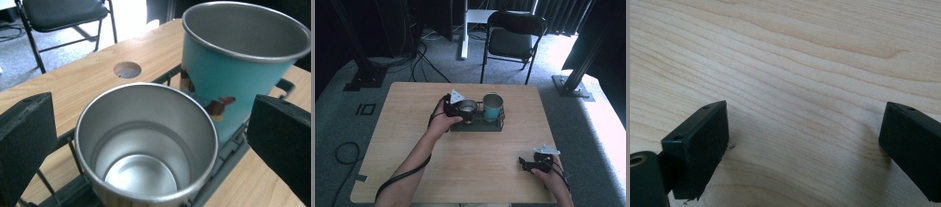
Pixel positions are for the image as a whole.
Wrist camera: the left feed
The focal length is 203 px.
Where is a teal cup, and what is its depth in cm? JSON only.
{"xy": [242, 63], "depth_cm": 11.8}
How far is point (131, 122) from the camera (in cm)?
15.4
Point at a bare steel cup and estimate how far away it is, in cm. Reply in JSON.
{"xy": [146, 145], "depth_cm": 16.1}
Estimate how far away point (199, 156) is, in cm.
12.7
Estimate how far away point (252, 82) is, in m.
0.128
